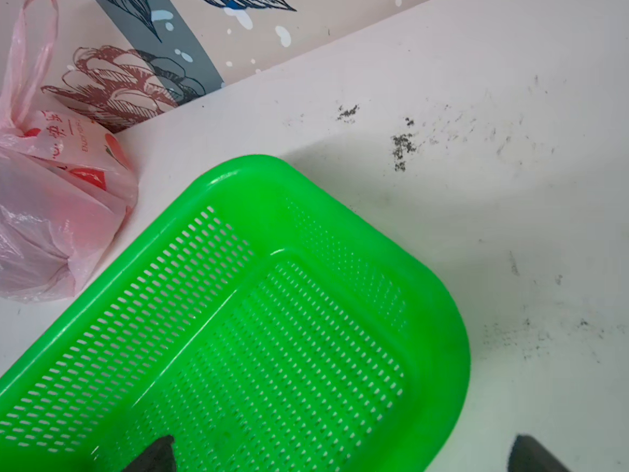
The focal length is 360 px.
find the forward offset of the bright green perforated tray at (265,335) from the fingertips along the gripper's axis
0.206 metres
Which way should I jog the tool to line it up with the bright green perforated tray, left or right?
left
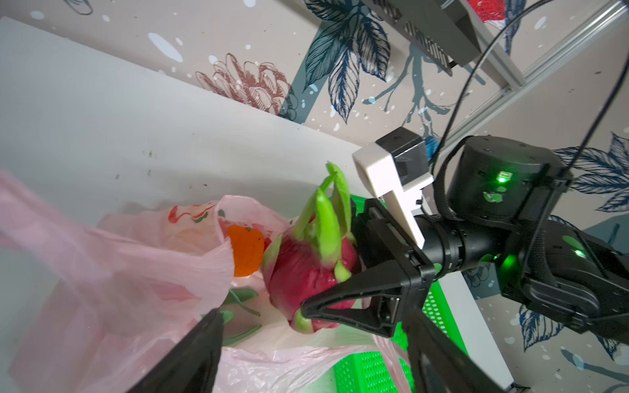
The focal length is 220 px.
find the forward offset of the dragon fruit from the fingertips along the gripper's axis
0.065 metres
